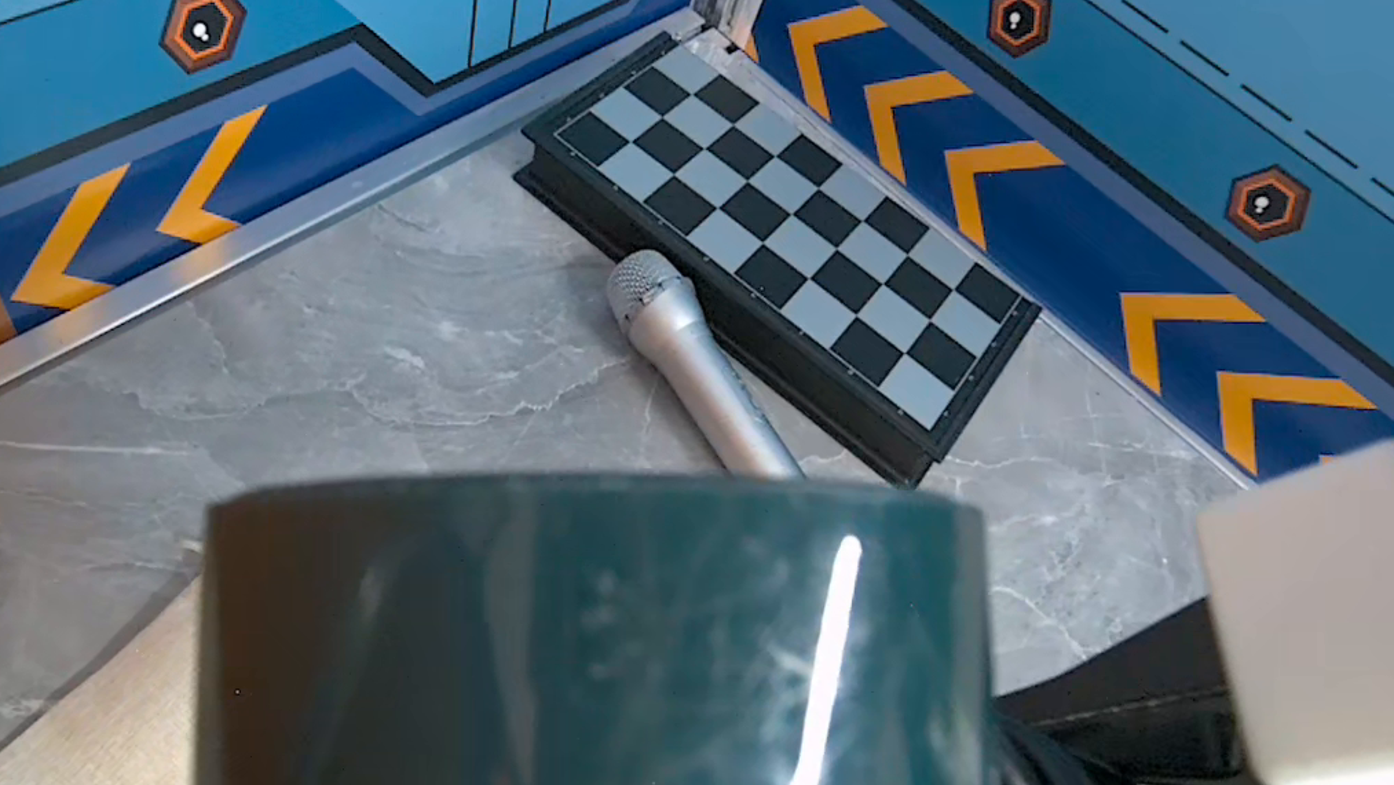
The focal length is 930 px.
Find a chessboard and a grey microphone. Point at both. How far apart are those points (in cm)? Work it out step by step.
Chessboard: at (855, 303), depth ≈ 56.7 cm
Grey microphone: at (652, 292), depth ≈ 52.5 cm
Offset across the image ≈ 12.7 cm
Depth offset = 56.7 - 52.5 = 4.2 cm
Distance = sqrt(offset across the image^2 + depth offset^2) = sqrt(12.7^2 + 4.2^2) = 13.4 cm
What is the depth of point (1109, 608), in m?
0.542
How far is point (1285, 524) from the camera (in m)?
0.094
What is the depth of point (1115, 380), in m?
0.637
